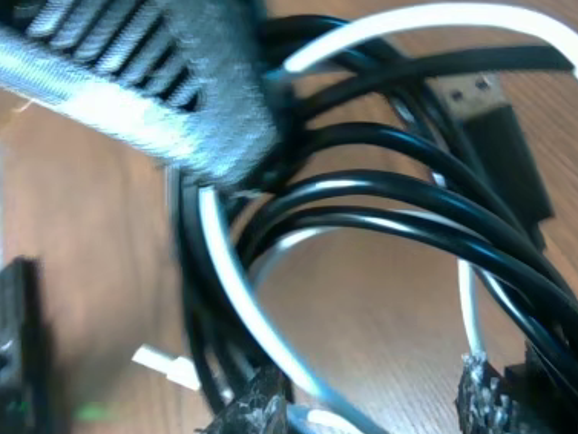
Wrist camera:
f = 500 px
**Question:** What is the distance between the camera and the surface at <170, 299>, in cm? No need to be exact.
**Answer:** 47 centimetres

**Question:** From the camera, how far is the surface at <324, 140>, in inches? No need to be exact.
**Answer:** 4 inches

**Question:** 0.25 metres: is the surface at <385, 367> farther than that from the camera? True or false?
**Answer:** True

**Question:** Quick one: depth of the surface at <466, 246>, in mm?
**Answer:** 88 millimetres

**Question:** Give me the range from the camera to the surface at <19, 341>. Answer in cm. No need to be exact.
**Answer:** 53 centimetres

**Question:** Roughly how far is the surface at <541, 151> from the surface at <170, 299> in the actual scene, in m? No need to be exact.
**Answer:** 0.34 metres

